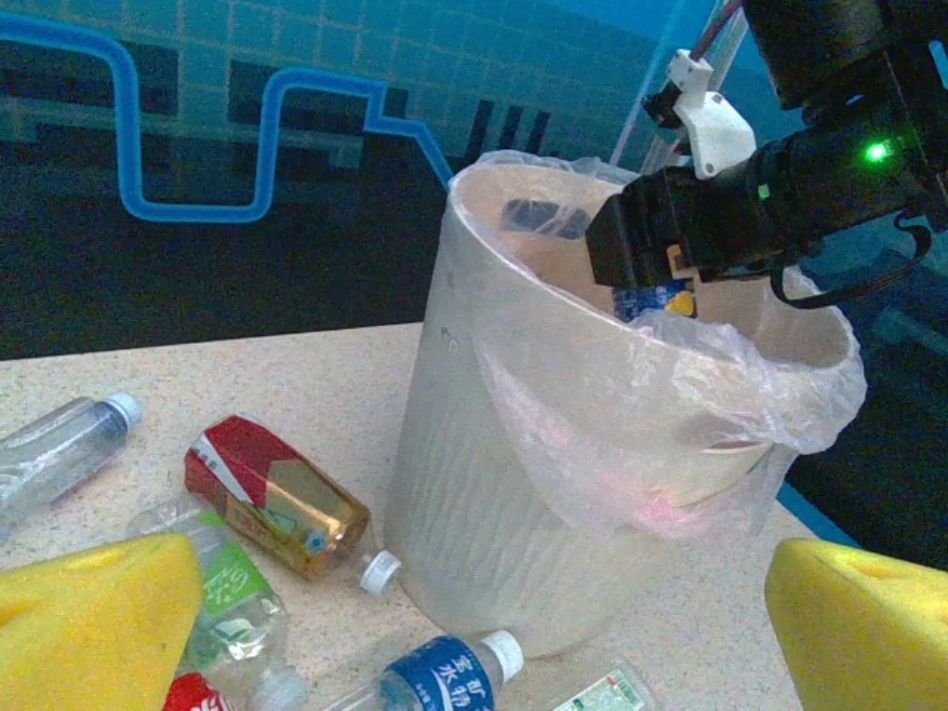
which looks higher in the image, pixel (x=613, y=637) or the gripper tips The gripper tips
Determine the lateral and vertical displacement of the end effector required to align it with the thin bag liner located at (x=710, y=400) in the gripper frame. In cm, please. Right: 10.1 cm and down: 6.2 cm
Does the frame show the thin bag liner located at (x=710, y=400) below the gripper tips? No
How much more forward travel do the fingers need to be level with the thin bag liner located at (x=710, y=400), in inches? Around 6.0 in
